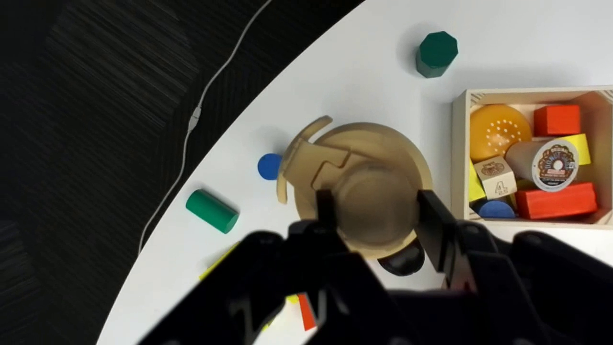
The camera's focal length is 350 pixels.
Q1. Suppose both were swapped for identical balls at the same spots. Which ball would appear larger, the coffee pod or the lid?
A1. the lid

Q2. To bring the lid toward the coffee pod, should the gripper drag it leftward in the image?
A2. no

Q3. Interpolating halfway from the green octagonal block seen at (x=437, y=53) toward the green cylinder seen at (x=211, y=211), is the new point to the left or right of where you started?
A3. left

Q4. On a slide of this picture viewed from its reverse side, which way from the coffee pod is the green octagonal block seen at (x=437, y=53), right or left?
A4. right

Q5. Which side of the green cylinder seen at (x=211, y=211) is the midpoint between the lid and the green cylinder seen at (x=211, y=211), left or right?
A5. right

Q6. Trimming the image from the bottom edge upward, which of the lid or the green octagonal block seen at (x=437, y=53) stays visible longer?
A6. the green octagonal block

